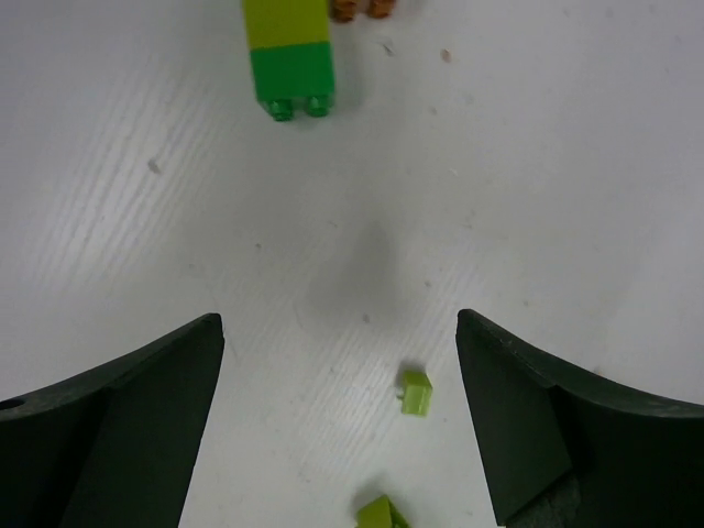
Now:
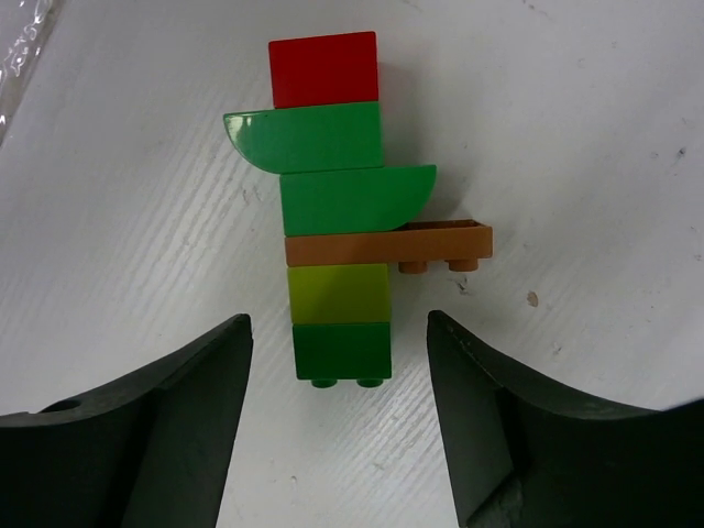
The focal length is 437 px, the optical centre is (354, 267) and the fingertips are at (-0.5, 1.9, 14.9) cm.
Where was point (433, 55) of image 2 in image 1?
out of view
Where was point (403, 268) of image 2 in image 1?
[337, 15]
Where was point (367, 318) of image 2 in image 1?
[311, 39]
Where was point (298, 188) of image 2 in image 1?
out of view
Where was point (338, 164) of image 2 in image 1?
out of view
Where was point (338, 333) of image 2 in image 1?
[289, 55]
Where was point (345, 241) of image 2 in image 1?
out of view
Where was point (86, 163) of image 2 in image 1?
out of view
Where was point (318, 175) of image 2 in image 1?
out of view
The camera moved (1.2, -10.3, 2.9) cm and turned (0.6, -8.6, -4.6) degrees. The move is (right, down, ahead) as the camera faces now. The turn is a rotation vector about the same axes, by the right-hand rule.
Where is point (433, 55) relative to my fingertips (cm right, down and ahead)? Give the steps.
Same point in image 1: out of view, so can't triangulate
Depth ≈ 15.1 cm
Right of the camera = (x − centre x) × depth ÷ focal length = (433 − 354) × 15.1 ÷ 437 = 2.7 cm
Down from the camera = (y − centre y) × depth ÷ focal length = (55 − 267) × 15.1 ÷ 437 = -7.3 cm
Offset = (right, down, depth) − fingertips = (2.7, -7.3, 15.1) − (-0.5, 1.9, 14.9) = (3.2, -9.2, 0.2) cm
Would closing now pinch that exact spot? no
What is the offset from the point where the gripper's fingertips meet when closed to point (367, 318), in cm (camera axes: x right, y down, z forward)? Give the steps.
Same point in image 1: (311, 39)
Lens distortion: small
With the camera's turn undone = (311, 39) rotated by (-0.6, 8.6, 4.6) degrees = (395, 45)
Disparity in y = 45 − 318 = -273 px
Pixels from centre = 45 − 267 = -222 px
Depth = (focal length × move down − pixels from centre × move ahead) ÷ disparity = (437 × (-10.3) − (-222) × 2.9) ÷ (-273) = (-4501.1 − (-643.8)) ÷ (-273) = -3857.3 ÷ (-273) = 14.1 cm
Right of the camera = (x − centre x) × depth ÷ focal length = (367 − 354) × 14.1 ÷ 437 = 0.4 cm
Down from the camera = (y − centre y) × depth ÷ focal length = (318 − 267) × 14.1 ÷ 437 = 1.6 cm
Offset = (right, down, depth) − fingertips = (0.4, 1.6, 14.1) − (-0.5, 1.9, 14.9) = (0.9, -0.3, -0.8) cm
Would closing now pinch that exact spot? yes
